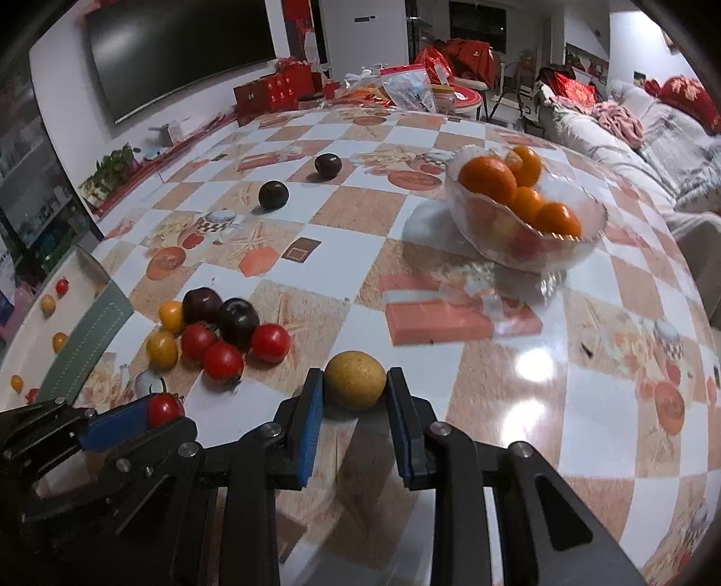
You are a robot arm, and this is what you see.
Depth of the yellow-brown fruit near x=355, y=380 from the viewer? Estimated at 109 mm.
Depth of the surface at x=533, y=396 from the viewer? Estimated at 115 mm.
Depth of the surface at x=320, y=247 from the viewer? Estimated at 193 mm.
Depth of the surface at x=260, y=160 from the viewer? Estimated at 316 mm.
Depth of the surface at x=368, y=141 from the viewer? Estimated at 312 mm.
